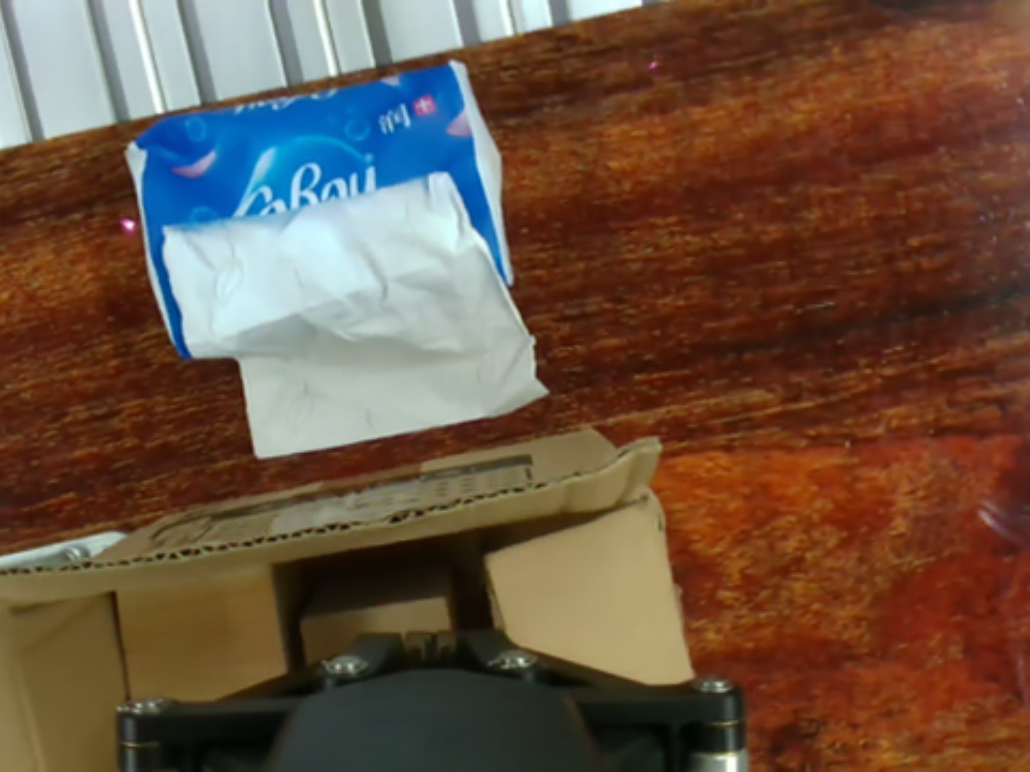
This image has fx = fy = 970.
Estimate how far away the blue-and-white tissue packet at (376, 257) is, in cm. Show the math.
True size ≈ 14.3 cm
Edges: (158, 299), (502, 233)
Apparent size = √((502 - 158)² + (299 - 233)²) = 350 px
Distance from the camera = focal length · true size / apparent size = 970 · 14.3 / 350 = 39.6 cm
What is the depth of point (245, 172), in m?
0.392
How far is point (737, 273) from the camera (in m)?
0.432
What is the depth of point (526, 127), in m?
0.430
